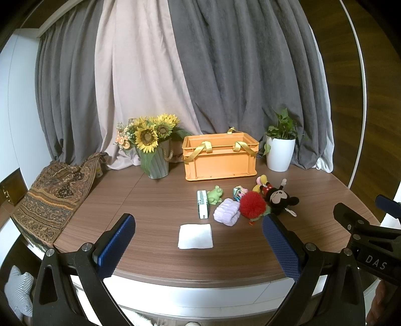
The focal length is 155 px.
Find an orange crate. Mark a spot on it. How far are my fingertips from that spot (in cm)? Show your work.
Where the fingertips would meet: at (198, 211), depth ≈ 13.1 cm
Orange crate: at (220, 157), depth ≈ 57.0 cm
Forward = object depth - fingertip depth = 57.0 - 13.1 = 43.9 cm
Right of the fingertips ≈ 8.2 cm
Down from the fingertips ≈ -8.7 cm
Distance = sqrt(forward^2 + right^2 + down^2) = sqrt(43.9^2 + 8.2^2 + (-8.7)^2) = 45.5 cm
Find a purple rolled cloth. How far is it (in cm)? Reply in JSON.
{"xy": [226, 214], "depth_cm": 37.7}
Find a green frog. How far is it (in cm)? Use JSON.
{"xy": [215, 194], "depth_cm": 47.6}
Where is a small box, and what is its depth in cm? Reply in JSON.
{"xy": [202, 203], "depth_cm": 40.7}
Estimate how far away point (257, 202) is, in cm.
37.8
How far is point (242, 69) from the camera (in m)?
0.587
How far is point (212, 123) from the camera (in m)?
0.715
